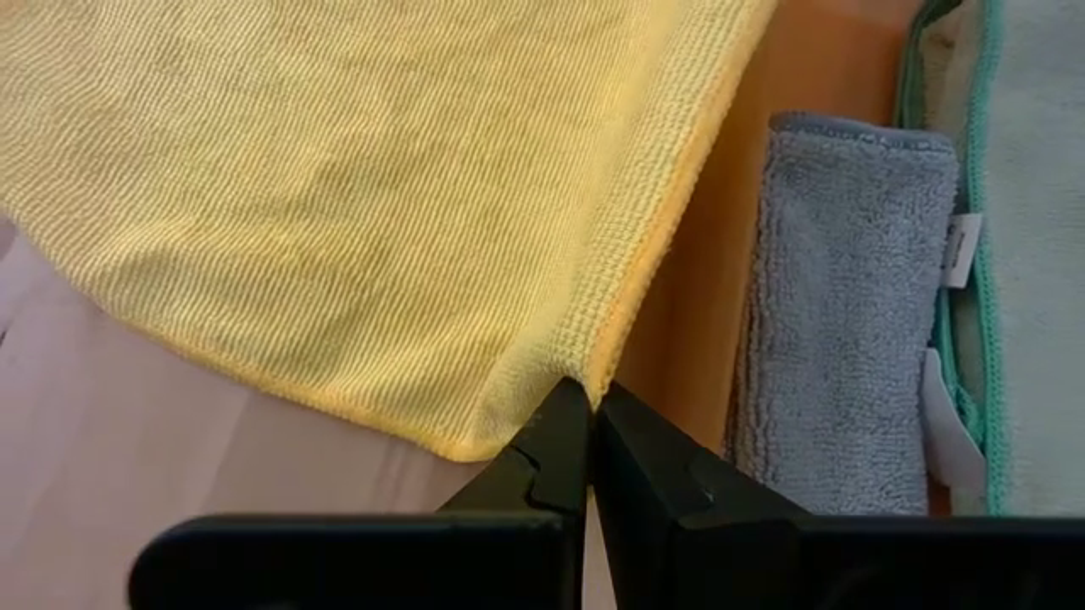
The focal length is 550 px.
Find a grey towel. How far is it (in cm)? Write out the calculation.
Position in the image: (848, 305)
Edge pixels: (750, 308), (931, 324)
Apparent span = √((931 - 750)² + (324 - 308)²) = 182 px
True span ≈ 5.3 cm
Depth = focal length × true span / apparent span = 550 × 5.3 / 182 = 16.0 cm
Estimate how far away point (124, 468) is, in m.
0.161
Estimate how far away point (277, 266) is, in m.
0.170
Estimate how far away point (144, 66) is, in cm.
18.1
